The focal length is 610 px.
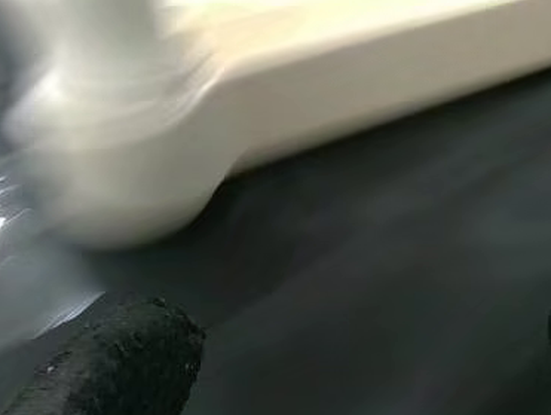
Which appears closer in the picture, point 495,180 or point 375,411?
point 375,411

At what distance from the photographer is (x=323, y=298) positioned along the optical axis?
17.7cm

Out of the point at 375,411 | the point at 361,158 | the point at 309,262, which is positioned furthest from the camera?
the point at 361,158

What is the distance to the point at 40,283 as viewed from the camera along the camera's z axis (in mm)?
184

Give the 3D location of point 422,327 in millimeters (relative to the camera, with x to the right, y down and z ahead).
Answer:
(42, 35, 167)

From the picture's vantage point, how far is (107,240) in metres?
0.190

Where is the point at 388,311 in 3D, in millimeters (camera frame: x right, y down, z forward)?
(33, 31, 173)

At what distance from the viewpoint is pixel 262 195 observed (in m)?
0.215

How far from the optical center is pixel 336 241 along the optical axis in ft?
0.644

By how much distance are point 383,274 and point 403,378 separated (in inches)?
1.52

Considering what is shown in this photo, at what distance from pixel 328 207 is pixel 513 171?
0.243 feet

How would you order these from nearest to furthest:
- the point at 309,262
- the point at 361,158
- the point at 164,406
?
the point at 164,406 < the point at 309,262 < the point at 361,158

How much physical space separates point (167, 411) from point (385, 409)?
77mm

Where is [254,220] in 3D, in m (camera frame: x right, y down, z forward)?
(-0.007, 0.005, 0.205)

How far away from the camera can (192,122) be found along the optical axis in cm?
16.7

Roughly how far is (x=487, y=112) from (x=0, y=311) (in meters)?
0.200

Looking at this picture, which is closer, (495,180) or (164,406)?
(164,406)

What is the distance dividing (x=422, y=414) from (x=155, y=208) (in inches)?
3.74

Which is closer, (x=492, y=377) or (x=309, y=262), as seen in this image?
(x=492, y=377)

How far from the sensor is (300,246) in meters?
0.195

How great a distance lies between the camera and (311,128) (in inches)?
8.13

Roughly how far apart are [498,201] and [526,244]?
23 mm

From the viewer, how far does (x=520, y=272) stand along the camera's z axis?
182 mm
